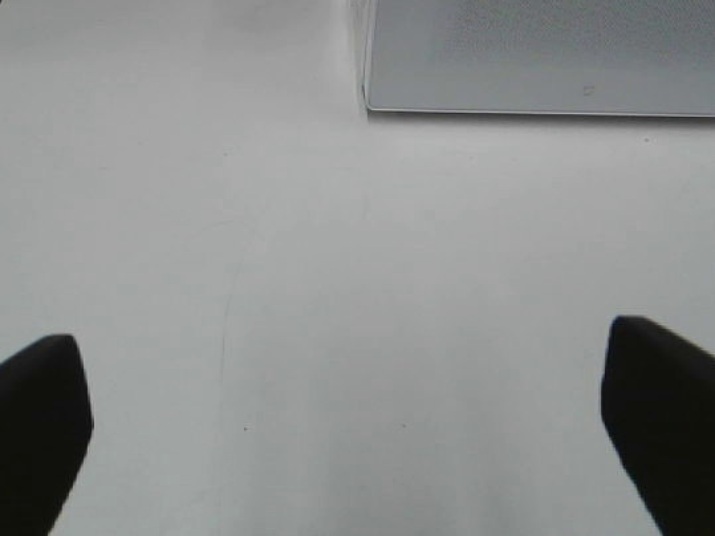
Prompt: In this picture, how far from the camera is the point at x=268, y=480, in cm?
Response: 37 centimeters

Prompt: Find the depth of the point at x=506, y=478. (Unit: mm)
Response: 374 millimeters

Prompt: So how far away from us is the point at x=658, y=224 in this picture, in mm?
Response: 486 millimeters

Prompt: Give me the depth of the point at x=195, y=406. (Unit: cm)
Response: 39 centimeters

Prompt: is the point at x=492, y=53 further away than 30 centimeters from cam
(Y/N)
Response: Y

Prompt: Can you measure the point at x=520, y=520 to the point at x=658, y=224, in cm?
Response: 25 centimeters

